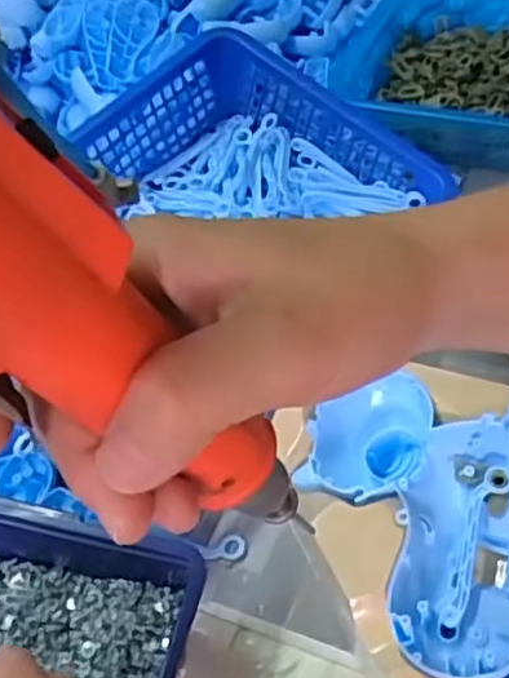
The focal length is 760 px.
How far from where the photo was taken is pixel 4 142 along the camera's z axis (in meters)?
0.131

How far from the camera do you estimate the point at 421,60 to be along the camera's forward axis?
0.592 meters

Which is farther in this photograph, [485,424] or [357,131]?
[357,131]

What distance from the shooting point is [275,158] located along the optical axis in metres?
0.530

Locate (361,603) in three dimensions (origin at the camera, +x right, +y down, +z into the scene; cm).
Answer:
(4.7, 11.5, 33.4)

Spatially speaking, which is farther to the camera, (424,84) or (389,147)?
(424,84)

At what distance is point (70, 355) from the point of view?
0.160 meters

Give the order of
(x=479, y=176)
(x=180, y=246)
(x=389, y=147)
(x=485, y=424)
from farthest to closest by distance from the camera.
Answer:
1. (x=479, y=176)
2. (x=389, y=147)
3. (x=485, y=424)
4. (x=180, y=246)

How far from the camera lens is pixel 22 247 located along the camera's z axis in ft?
0.472

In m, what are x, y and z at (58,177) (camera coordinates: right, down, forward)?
(-0.036, -0.030, 0.141)

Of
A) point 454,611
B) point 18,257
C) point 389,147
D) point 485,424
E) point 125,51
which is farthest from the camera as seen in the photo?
point 125,51

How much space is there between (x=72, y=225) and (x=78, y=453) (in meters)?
0.068

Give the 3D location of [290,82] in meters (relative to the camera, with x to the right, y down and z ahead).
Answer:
(0.024, -0.175, 0.516)

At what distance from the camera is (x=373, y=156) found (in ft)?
1.646

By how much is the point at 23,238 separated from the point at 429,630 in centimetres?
27.0

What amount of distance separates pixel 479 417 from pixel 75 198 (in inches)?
10.77

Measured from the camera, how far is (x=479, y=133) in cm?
51.9

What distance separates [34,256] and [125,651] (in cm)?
27.2

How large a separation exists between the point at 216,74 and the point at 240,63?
20 millimetres

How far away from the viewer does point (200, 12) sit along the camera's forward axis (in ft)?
1.974

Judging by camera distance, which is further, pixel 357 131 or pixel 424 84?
pixel 424 84

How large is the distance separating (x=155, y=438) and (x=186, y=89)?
424mm

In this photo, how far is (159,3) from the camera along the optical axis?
24.54 inches
